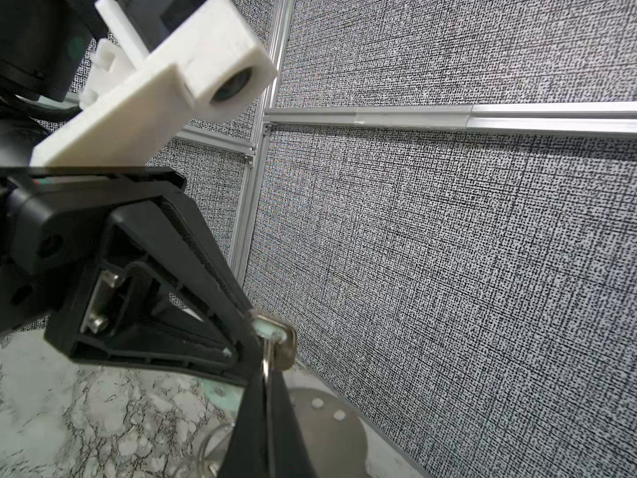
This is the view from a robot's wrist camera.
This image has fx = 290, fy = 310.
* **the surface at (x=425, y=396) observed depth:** 50.8 cm
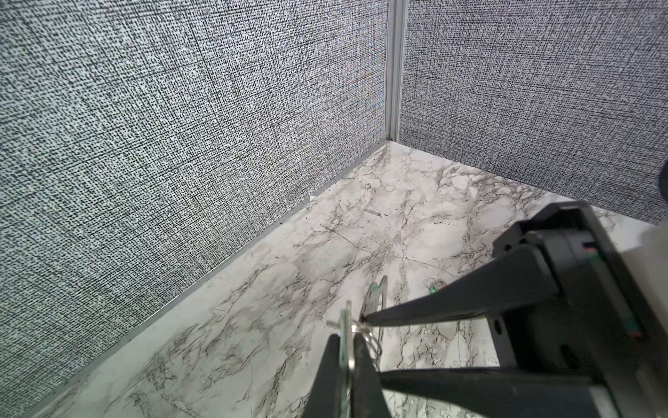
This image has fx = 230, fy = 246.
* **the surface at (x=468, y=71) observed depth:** 57.9 cm
